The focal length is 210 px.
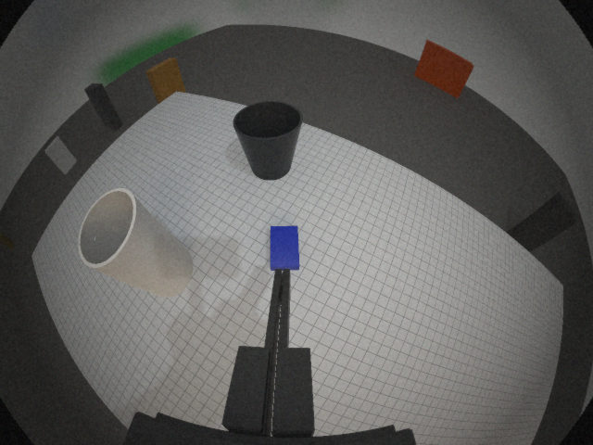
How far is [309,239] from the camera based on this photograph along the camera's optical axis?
24.3 centimetres

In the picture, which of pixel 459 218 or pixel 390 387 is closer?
pixel 390 387

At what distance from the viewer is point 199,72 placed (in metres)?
1.916

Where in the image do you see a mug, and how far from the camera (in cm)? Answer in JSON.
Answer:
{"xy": [140, 249], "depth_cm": 12.8}

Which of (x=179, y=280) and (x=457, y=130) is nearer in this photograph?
(x=179, y=280)

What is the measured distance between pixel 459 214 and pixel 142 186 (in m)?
0.501

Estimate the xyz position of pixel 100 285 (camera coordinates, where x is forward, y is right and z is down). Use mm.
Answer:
(196, -268, 85)

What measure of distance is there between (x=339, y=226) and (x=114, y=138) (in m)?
2.219

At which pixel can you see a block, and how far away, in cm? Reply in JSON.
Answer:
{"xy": [284, 247], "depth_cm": 22.1}

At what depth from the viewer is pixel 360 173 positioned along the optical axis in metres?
0.294

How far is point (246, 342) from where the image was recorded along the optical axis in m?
0.187

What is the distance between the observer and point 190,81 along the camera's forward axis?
1809mm

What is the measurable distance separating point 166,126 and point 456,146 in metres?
2.069

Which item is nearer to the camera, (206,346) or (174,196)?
(206,346)

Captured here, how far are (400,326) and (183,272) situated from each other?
240 millimetres

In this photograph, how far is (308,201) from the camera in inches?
10.51

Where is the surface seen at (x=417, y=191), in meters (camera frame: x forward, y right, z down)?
(0.285, 0.182, -0.047)

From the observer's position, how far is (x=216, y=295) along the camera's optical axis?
0.683ft

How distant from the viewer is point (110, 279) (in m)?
0.202

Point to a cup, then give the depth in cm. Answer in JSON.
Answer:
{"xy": [267, 124], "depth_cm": 26.5}
